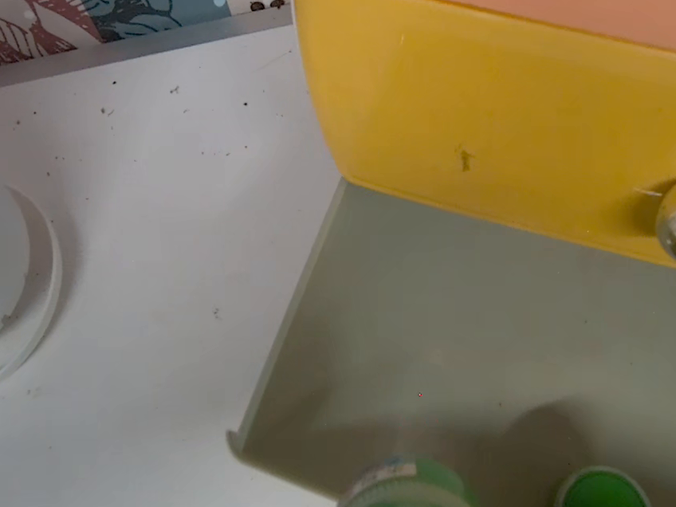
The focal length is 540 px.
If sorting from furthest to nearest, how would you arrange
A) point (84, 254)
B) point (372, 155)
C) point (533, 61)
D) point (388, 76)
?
1. point (84, 254)
2. point (372, 155)
3. point (388, 76)
4. point (533, 61)

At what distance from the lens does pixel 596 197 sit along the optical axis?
14.3 centimetres

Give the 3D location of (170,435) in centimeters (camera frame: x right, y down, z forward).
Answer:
(-7.6, 8.0, 26.5)

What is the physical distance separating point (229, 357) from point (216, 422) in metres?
0.029

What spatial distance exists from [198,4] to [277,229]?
18.5 centimetres

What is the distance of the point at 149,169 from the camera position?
32.7 cm

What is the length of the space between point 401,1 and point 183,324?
21.0 cm

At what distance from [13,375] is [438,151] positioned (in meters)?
0.244

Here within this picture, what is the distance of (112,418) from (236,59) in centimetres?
20.7

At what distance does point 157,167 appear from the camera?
327mm

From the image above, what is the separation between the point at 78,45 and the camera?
0.404 meters

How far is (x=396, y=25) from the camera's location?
12.2cm

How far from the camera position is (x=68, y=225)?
31.9cm

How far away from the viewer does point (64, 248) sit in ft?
1.028

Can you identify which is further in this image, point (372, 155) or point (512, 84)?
point (372, 155)

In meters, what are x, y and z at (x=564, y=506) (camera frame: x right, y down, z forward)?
(0.081, 0.084, 0.179)

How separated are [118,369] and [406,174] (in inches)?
7.35

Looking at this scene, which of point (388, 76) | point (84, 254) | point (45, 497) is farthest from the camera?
point (84, 254)

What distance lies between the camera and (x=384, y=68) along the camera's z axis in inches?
5.29

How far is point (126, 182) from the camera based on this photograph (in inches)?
12.81

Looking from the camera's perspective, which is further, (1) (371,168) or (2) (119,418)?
(2) (119,418)

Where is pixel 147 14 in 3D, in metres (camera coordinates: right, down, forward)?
(-0.125, -0.151, 0.393)

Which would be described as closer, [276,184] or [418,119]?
[418,119]
